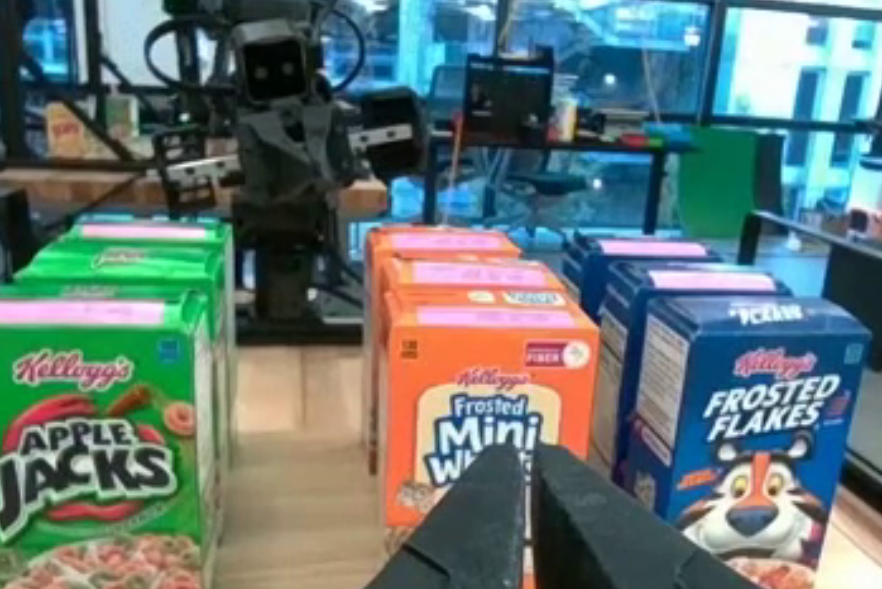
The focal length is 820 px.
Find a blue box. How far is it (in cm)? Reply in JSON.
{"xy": [645, 281], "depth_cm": 33.1}
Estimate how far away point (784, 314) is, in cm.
30.6
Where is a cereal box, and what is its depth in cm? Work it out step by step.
Position in the image: (751, 357)
Opposite edges: (636, 417), (842, 459)
Span in the image = √((842 − 636)² + (459 − 417)²) = 210 px
Physical span ≈ 8.2 cm
Distance = focal length × physical span / span in the image = 820 × 8.2 / 210 = 32.0 cm
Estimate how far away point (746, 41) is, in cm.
415.4
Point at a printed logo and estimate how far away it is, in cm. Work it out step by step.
Position in the image: (44, 367)
Opposite edges: (13, 365), (132, 376)
Span in the image = √((132 − 13)² + (376 − 365)²) = 120 px
Physical span ≈ 3.7 cm
Distance = focal length × physical span / span in the image = 820 × 3.7 / 120 = 25.3 cm
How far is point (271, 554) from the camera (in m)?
0.36
